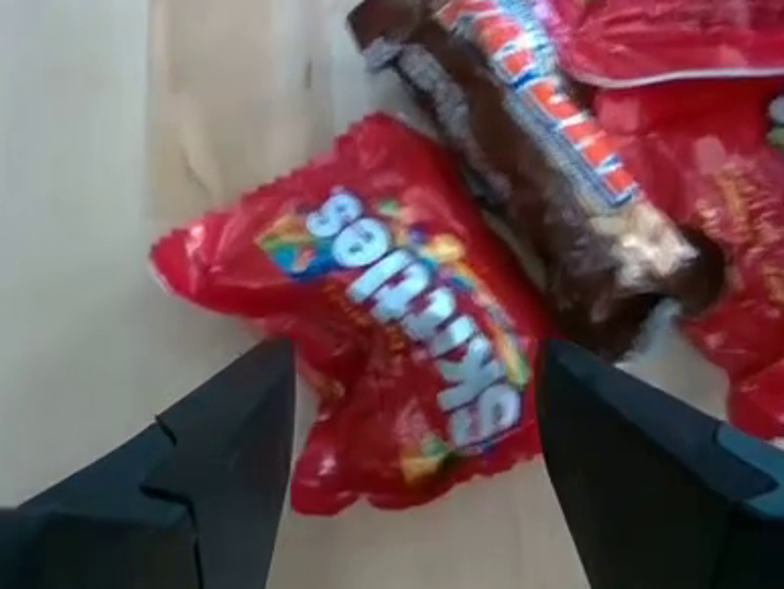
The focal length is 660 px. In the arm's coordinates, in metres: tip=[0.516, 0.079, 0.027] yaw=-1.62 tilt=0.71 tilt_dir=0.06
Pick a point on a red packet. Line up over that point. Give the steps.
Red packet: at (352, 256)
Going straight down, the gripper lands at: (432, 378)
Offset right in the image ~ -0.013 m
Offset up in the image ~ 0.021 m
Image right, in the arm's axes = (cos(yaw), sin(yaw)) = (cos(-1.62), sin(-1.62)) = (-0.049, -0.999)
Image up, in the arm's axes = (-sin(yaw), cos(yaw)) = (0.999, -0.049)
Move = offset right * image right + offset up * image up = -0.013 * (-0.049, -0.999) + 0.021 * (0.999, -0.049) = (0.022, 0.012) m
Target = tip + move = (0.516, 0.079) + (0.022, 0.012) = (0.538, 0.091) m
Length of the move = sqrt(0.022**2 + 0.012**2) = 0.025 m
Lined up before moving (within 0.02 m)? 0.025 >= 0.02, so no
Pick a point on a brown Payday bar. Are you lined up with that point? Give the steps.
Brown Payday bar: at (445, 25)
Going straight down, the gripper lands at: (432, 378)
Offset right in the image ~ 0.004 m
Offset up in the image ~ 0.071 m
Image right, in the arm's axes = (cos(yaw), sin(yaw)) = (cos(-1.62), sin(-1.62)) = (-0.049, -0.999)
Image up, in the arm's axes = (-sin(yaw), cos(yaw)) = (0.999, -0.049)
Move = offset right * image right + offset up * image up = 0.004 * (-0.049, -0.999) + 0.071 * (0.999, -0.049) = (0.071, -0.007) m
Target = tip + move = (0.516, 0.079) + (0.071, -0.007) = (0.587, 0.072) m
Length of the move = sqrt(0.071**2 + (-0.007)**2) = 0.071 m
Lined up (within 0.02 m)? 0.071 >= 0.02, so no
